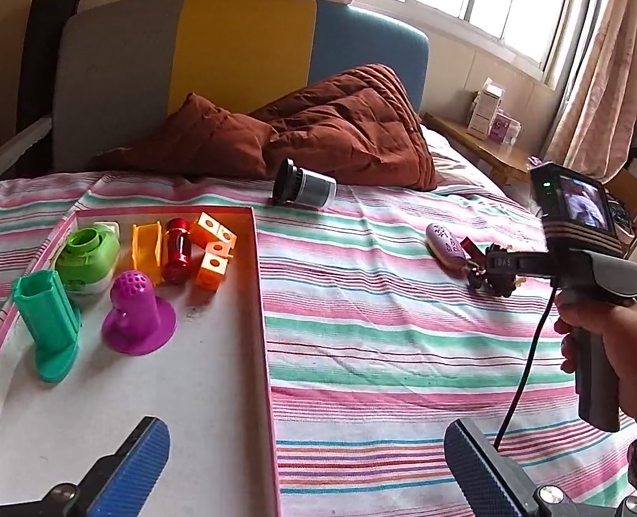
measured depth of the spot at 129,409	17.1 centimetres
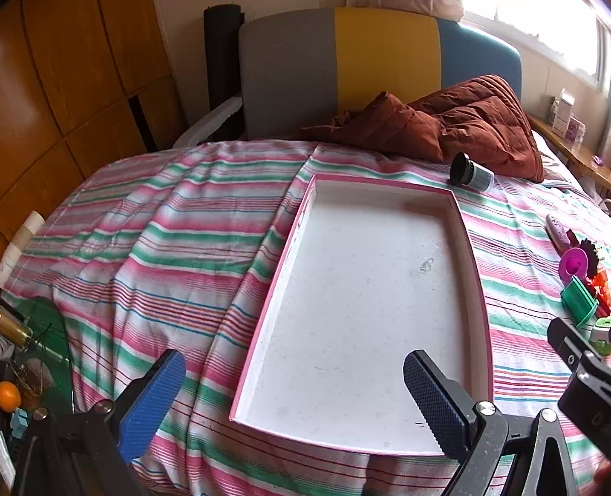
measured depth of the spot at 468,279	22.2 centimetres
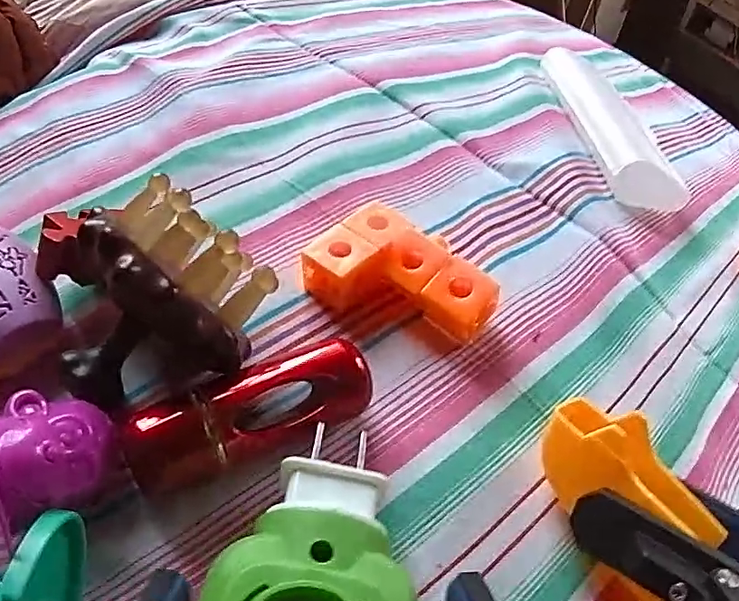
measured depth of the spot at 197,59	31.5 centimetres
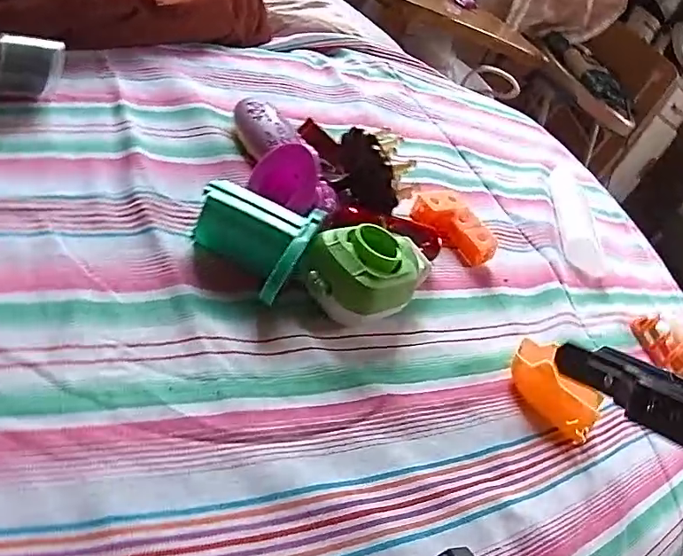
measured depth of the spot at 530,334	37.2 centimetres
